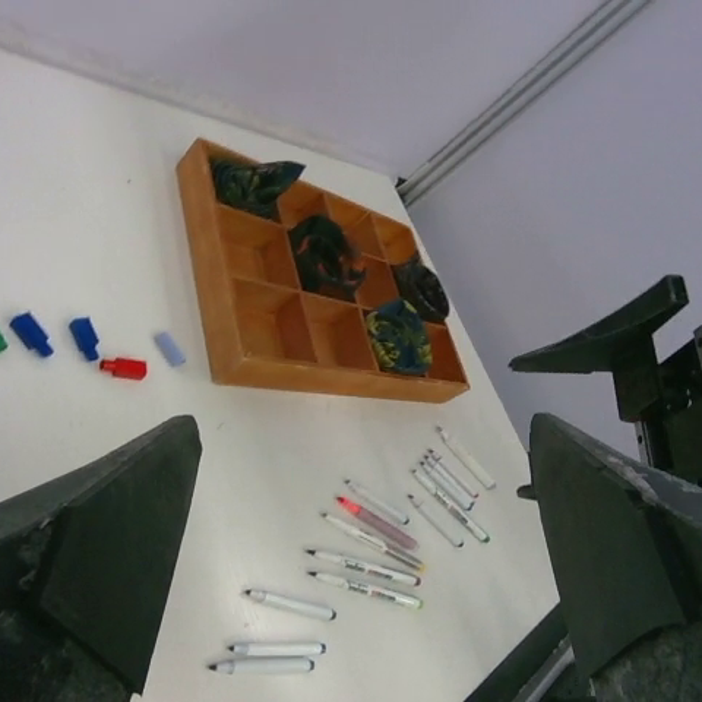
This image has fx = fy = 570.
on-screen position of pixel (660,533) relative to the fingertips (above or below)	below
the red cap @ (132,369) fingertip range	34 cm
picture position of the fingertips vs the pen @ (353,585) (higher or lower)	higher
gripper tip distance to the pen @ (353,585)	40 cm
